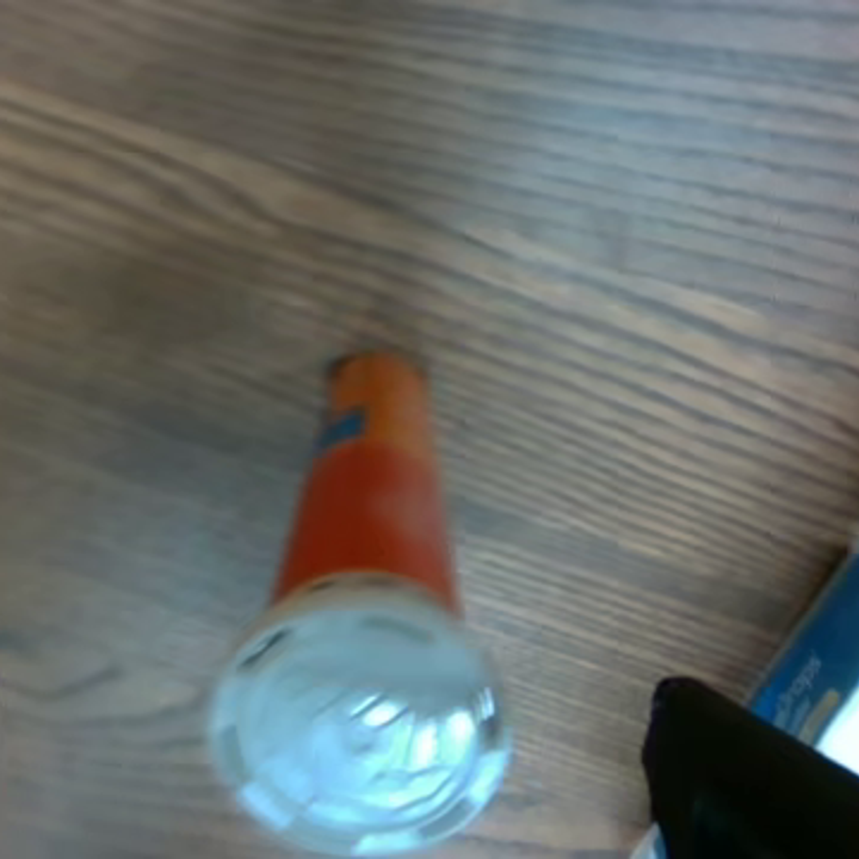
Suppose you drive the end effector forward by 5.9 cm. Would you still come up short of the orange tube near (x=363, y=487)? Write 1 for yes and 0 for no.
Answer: 0
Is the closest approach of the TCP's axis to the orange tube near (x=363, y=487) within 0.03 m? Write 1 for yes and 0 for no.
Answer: 1
